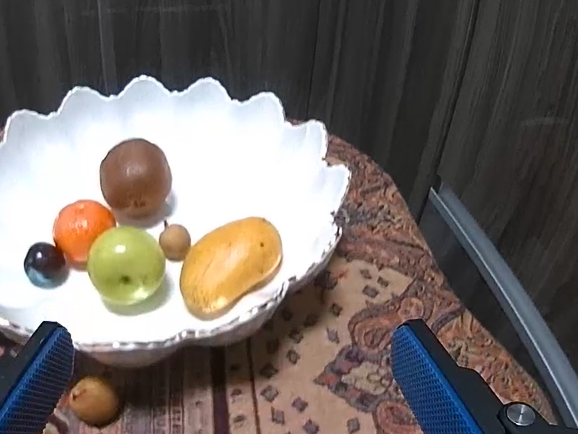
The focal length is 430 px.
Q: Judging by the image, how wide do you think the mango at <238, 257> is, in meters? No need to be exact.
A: 0.04 meters
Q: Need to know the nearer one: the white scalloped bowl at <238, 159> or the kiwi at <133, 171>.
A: the kiwi
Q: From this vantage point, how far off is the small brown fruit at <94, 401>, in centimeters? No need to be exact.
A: 20 centimeters
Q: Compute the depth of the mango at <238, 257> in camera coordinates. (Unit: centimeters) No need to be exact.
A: 25 centimeters
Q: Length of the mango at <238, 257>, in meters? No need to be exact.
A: 0.07 meters
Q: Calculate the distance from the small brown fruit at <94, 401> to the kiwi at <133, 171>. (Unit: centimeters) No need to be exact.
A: 16 centimeters
